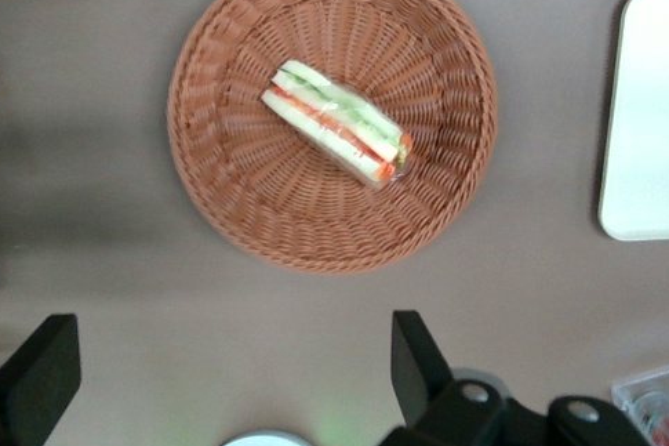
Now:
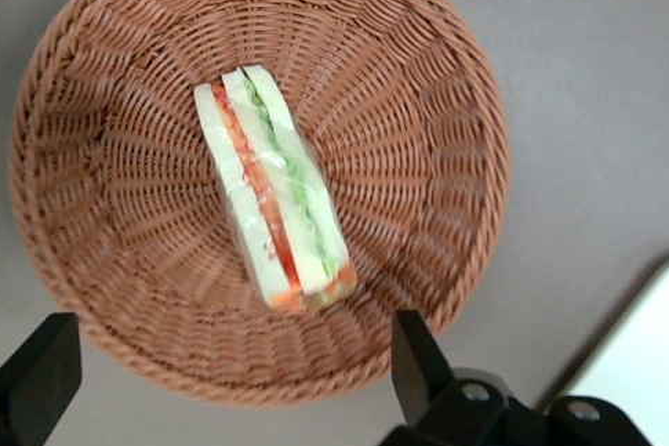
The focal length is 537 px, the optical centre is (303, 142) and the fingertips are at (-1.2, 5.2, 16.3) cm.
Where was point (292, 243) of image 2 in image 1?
[367, 142]
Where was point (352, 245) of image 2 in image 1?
[409, 125]
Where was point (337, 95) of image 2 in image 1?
[344, 46]
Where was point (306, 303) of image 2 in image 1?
[394, 167]
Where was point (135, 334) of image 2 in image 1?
[320, 253]
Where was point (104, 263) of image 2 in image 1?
[276, 227]
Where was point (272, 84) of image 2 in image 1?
[303, 67]
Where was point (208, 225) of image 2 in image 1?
[320, 169]
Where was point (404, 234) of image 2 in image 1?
[438, 99]
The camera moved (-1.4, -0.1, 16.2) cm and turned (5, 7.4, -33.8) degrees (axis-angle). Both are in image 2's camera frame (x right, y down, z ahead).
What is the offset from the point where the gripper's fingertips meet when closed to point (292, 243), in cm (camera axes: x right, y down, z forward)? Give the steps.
Same point in image 1: (367, 142)
Lens distortion: small
With the camera's turn undone = (367, 142) rotated by (-5, -7.4, 33.8) degrees = (277, 202)
Parallax in y = 202 - 243 = -41 px
Pixels from centre = 202 - 142 = 60 px
Depth = (focal length * move down - pixels from centre * move ahead) / parallax = (537 * (-0.1) - 60 * 16.2) / (-41) = (-53.7 - 972) / (-41) = -1025.7 / (-41) = 25.0 cm
Right of the camera = (x - centre x) * depth / focal length = (292 - 303) * 25.0 / 537 = -0.5 cm
Down from the camera = (y - centre y) * depth / focal length = (243 - 142) * 25.0 / 537 = 4.7 cm
From the fingertips = (right, down, depth) - fingertips = (-0.5, 4.7, 25.0) - (-1.2, 5.2, 16.3) = (0.7, -0.5, 8.7) cm
Between the fingers? no
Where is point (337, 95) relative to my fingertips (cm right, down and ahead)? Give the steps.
Same point in image 1: (344, 46)
Lens distortion: small
With the camera's turn undone = (344, 46) rotated by (-5, -7.4, 33.8) degrees = (311, 110)
Parallax in x = 311 - 337 = -26 px
Pixels from centre = 311 - 303 = 8 px
Depth = (focal length * move right - pixels from centre * move ahead) / parallax = (537 * (-1.4) - 8 * 16.2) / (-26) = (-751.8 - 129.6) / (-26) = -881.4 / (-26) = 33.9 cm
Right of the camera = (x - centre x) * depth / focal length = (337 - 303) * 33.9 / 537 = 2.1 cm
Down from the camera = (y - centre y) * depth / focal length = (95 - 142) * 33.9 / 537 = -3.0 cm
From the fingertips = (right, down, depth) - fingertips = (2.1, -3.0, 33.9) - (-1.2, 5.2, 16.3) = (3.3, -8.2, 17.6) cm
Between the fingers? no
